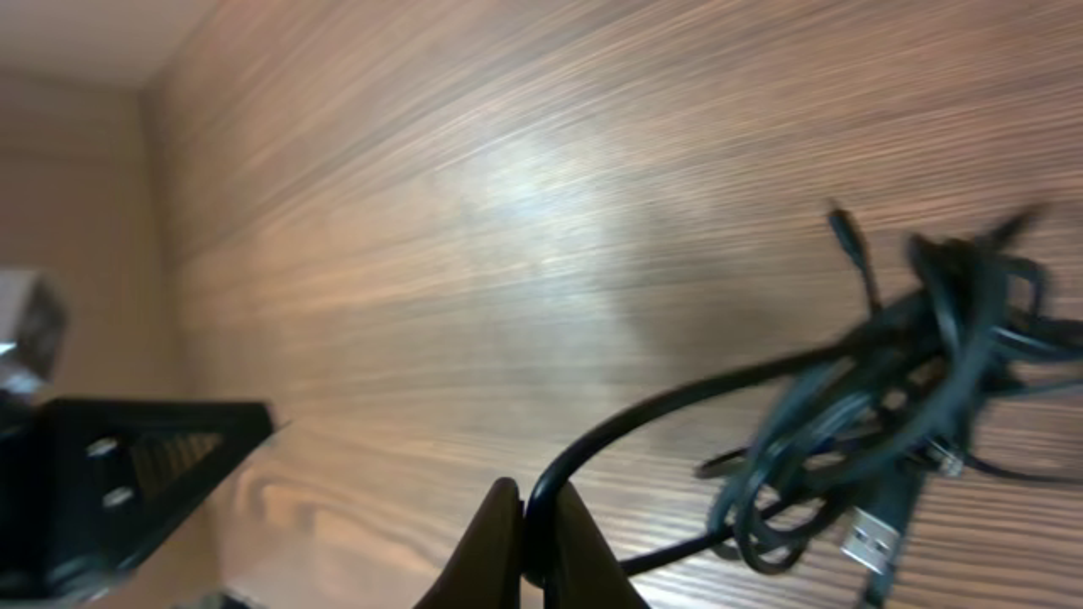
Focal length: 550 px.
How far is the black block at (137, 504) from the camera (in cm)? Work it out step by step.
Actual span ≈ 6.3 cm
Opposite edges: (137, 401), (137, 567)
Span in pixels = 567 - 401 = 166 px
Distance = focal length * actual span / span in pixels = 550 * 6.3 / 166 = 20.9 cm
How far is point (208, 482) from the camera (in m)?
0.226
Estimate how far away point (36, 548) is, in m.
0.193
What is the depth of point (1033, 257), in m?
0.238
